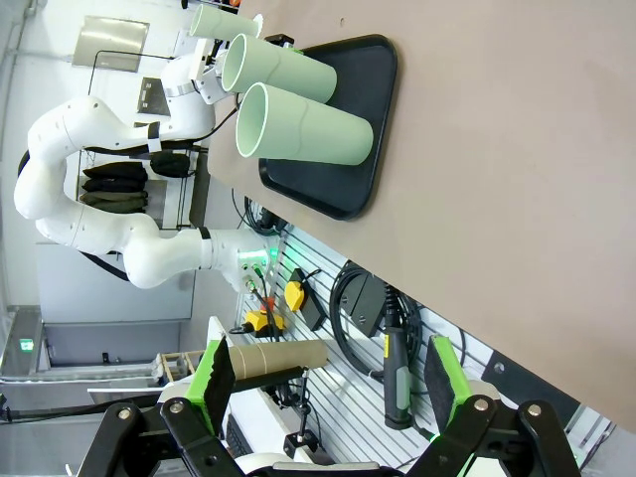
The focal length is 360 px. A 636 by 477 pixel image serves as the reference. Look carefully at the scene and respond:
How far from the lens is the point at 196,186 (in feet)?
13.38

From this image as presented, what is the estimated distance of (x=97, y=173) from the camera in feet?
10.98

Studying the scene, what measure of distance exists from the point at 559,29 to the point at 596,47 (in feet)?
0.14

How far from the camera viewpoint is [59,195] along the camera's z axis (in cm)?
66.3

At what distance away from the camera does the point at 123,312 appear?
4.07m

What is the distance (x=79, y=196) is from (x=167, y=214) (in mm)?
1136

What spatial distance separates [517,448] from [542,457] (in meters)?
0.01

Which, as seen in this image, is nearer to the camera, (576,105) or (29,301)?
(576,105)

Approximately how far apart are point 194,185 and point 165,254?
11.556 ft

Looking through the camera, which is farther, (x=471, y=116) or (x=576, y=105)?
(x=471, y=116)

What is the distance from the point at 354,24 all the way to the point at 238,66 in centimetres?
19.0

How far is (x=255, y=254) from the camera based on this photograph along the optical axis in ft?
3.14

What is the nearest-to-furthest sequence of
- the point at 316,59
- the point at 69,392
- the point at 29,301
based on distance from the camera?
1. the point at 316,59
2. the point at 69,392
3. the point at 29,301

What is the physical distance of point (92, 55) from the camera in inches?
121.10

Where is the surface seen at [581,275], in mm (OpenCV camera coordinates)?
(219, 23, 243)

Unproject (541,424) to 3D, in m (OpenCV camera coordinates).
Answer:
(0.064, 0.051, 0.081)

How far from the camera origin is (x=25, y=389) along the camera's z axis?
2.52 metres

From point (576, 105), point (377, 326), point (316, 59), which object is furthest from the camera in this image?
point (377, 326)

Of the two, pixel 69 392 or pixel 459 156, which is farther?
pixel 69 392

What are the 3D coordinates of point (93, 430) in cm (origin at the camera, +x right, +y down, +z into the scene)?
(-202.0, 163.9, 248.8)

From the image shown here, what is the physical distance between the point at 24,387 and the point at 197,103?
3.69 meters

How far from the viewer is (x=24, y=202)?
1.951 feet

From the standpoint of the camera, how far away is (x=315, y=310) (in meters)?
0.81
